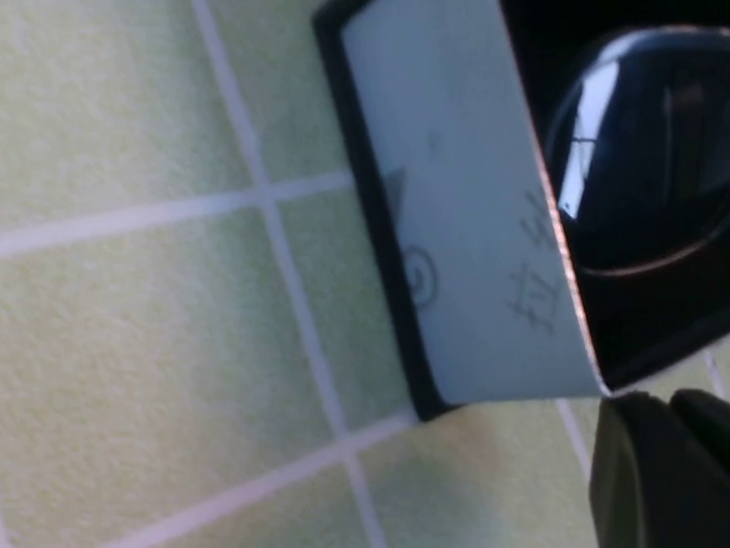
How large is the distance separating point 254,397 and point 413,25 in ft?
0.20

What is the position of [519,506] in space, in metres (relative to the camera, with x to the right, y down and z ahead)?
(0.029, 0.043, 0.139)

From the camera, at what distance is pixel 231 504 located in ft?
0.37

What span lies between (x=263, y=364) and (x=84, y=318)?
0.090 feet

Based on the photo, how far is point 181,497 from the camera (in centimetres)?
10.8

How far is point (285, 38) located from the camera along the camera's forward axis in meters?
0.13

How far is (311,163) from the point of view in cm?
13.1

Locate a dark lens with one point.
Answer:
[658, 148]

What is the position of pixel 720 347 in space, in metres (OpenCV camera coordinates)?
(0.082, 0.017, 0.175)

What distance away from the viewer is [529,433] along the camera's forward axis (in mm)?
144

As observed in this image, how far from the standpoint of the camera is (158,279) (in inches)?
4.45

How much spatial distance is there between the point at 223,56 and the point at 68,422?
6.3 cm

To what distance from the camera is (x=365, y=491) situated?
0.12m

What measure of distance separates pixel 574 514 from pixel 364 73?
0.301 feet

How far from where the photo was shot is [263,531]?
11.3 cm

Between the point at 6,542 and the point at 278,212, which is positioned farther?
the point at 278,212

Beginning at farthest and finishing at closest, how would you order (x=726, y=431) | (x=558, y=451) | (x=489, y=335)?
(x=558, y=451) > (x=489, y=335) > (x=726, y=431)

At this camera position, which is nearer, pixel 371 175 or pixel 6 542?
pixel 6 542
